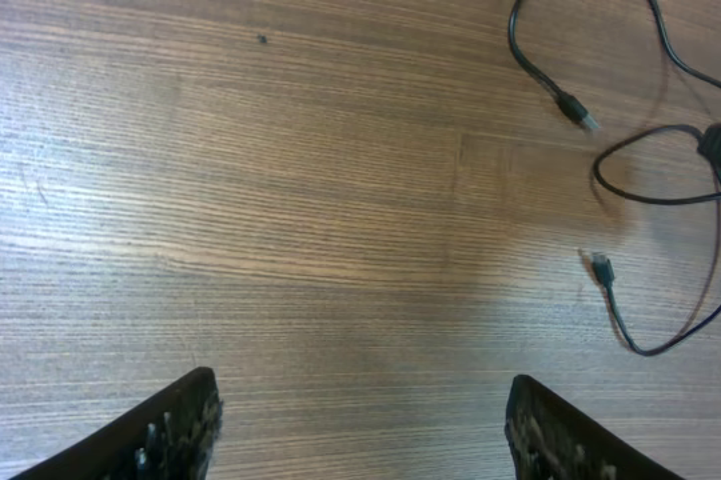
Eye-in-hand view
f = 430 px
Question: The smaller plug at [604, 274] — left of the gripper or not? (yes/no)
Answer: No.

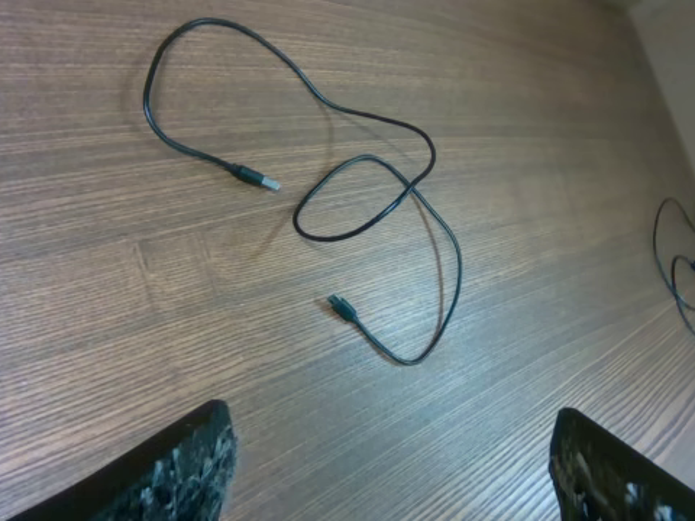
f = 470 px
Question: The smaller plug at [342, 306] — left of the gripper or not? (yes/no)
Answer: Yes.

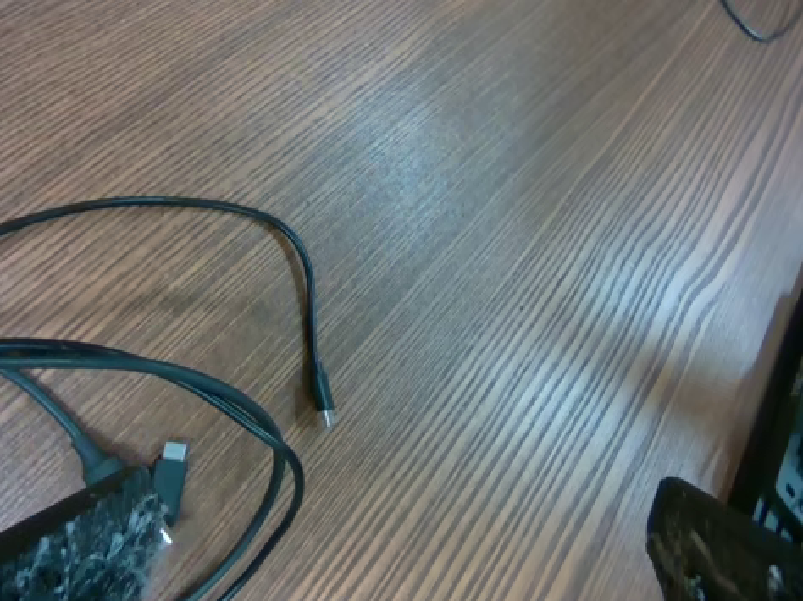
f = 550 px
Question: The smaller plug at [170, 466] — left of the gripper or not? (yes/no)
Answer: Yes.

